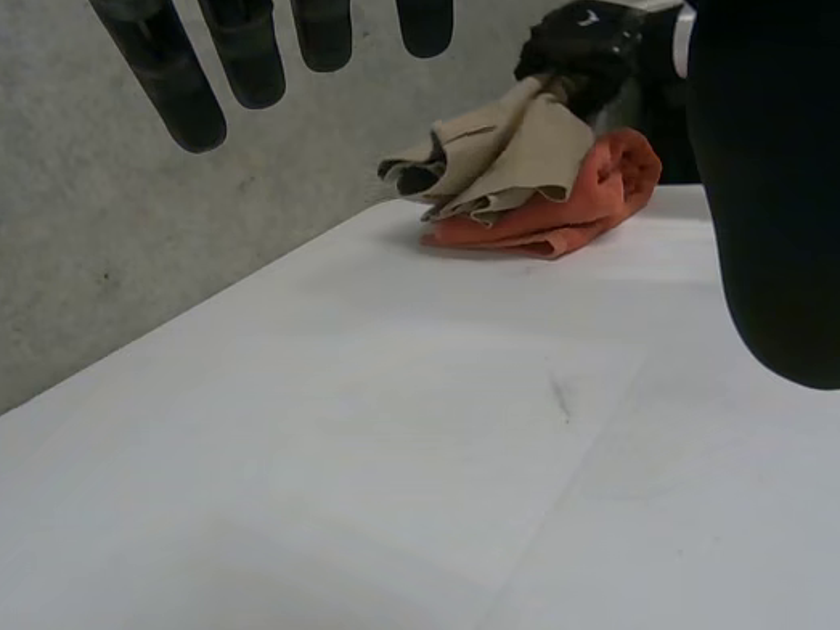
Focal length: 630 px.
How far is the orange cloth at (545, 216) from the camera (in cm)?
62.4
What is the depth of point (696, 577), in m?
0.26
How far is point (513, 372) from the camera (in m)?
0.45
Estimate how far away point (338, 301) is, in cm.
64.8
